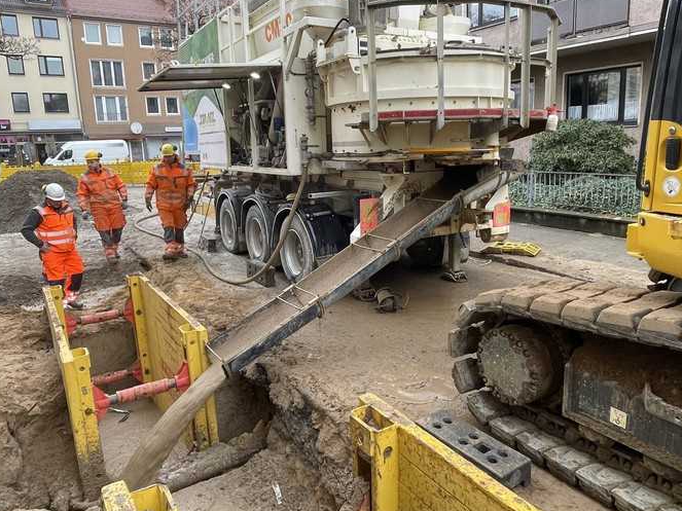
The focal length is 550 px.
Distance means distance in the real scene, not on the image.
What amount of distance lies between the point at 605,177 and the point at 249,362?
8134 mm

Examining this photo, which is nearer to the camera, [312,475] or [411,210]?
[312,475]

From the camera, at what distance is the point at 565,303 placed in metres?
2.83

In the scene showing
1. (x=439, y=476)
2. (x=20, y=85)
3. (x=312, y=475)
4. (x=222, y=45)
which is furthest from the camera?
(x=20, y=85)

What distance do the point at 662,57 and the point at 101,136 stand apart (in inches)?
1626

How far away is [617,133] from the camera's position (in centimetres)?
1128

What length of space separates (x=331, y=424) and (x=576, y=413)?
1710 millimetres

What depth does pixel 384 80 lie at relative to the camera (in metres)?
5.05

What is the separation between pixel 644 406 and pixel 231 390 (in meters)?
3.52

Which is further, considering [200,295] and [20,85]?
[20,85]

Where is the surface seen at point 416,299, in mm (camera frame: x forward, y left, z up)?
(6511, -891, -522)

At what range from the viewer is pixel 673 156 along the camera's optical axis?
244cm

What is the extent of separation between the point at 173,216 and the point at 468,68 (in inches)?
225

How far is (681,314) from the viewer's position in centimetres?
237

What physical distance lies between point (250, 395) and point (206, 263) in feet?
11.9

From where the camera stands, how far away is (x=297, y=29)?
244 inches

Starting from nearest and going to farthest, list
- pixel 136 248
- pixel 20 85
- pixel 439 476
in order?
pixel 439 476, pixel 136 248, pixel 20 85

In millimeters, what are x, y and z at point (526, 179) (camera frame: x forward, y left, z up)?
(11460, -3908, 1606)

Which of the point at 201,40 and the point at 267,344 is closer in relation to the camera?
the point at 267,344

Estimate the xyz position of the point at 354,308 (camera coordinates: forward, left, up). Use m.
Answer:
(6.32, -0.16, -0.61)

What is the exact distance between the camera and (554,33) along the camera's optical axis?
520 centimetres

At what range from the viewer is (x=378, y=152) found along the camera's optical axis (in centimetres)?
567

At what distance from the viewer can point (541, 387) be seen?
123 inches
